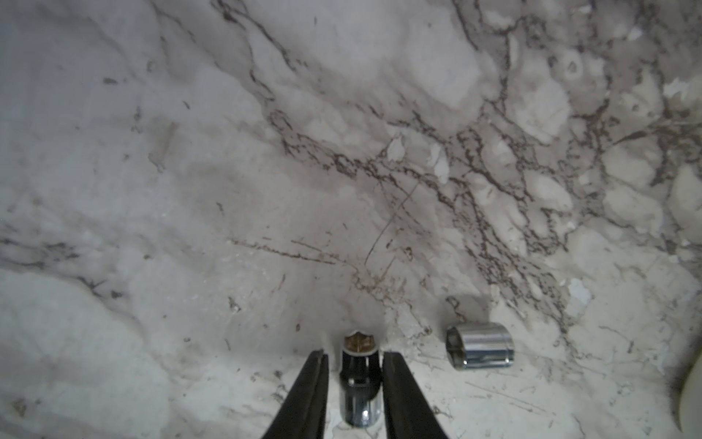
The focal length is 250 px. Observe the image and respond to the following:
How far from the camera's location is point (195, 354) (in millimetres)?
98

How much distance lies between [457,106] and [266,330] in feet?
0.363

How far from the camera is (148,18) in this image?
7.9 cm

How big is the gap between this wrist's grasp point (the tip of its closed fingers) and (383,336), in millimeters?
17

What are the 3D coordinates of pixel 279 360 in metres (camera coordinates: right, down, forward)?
(-0.031, 0.053, 0.102)

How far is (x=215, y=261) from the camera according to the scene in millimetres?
93

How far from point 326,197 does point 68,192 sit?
8.8cm

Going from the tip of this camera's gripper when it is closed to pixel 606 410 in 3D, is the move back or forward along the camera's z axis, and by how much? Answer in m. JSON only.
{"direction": "forward", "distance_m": 0.030}

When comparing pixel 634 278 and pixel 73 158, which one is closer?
pixel 73 158

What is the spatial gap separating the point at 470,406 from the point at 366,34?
154mm

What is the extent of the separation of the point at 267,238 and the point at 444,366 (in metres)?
0.093

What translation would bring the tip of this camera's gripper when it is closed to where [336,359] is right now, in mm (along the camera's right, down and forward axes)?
(-8, 3, 9)

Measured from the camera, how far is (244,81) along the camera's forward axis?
0.085 metres

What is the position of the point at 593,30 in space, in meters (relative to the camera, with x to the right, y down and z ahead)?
(0.092, -0.069, 0.094)

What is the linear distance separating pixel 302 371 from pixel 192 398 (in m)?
0.057

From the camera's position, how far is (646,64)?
98 millimetres

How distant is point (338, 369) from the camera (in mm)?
105

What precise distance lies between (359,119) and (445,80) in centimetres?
3.5

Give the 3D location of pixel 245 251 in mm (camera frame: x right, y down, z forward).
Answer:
(-41, 10, 93)

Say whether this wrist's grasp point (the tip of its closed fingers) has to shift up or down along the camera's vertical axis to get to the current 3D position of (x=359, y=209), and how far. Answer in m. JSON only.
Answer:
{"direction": "up", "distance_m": 0.055}

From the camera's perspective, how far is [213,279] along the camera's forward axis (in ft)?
0.308

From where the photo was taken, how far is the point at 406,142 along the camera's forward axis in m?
0.093

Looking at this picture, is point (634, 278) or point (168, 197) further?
point (634, 278)

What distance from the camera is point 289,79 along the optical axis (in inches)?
3.39
